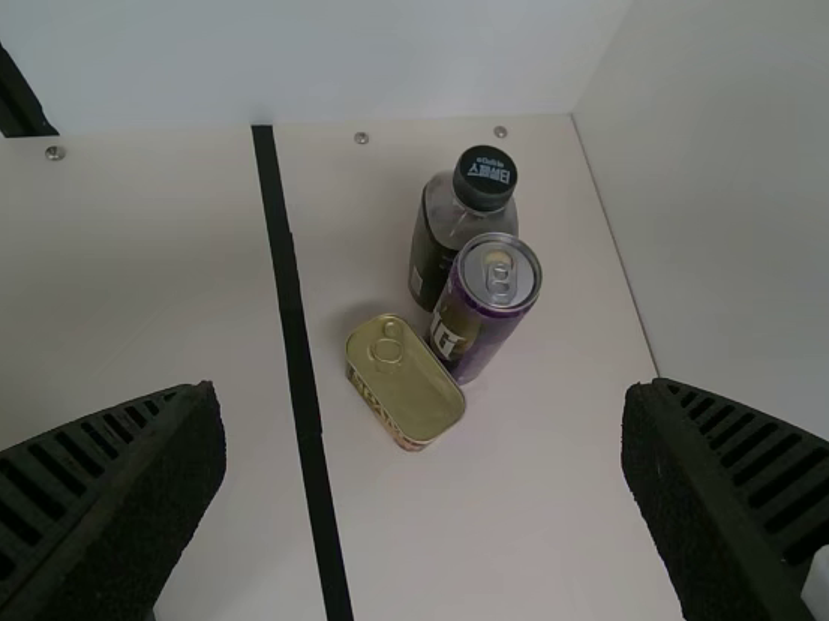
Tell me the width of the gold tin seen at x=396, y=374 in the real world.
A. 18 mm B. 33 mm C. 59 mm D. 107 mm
C. 59 mm
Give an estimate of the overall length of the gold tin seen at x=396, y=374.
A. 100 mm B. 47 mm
A. 100 mm
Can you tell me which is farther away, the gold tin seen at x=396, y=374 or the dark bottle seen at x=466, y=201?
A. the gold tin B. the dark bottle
A. the gold tin
